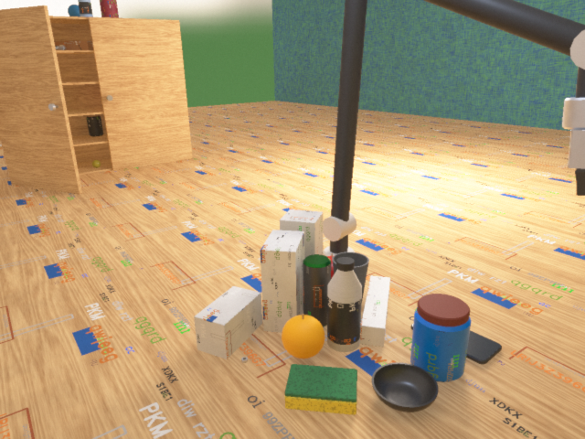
camera-to-jar @ (441,336) distance (metres) = 0.66
camera-to-bottle @ (344,307) distance (metres) = 0.74
camera-to-bowl @ (404,387) distance (metres) = 0.68
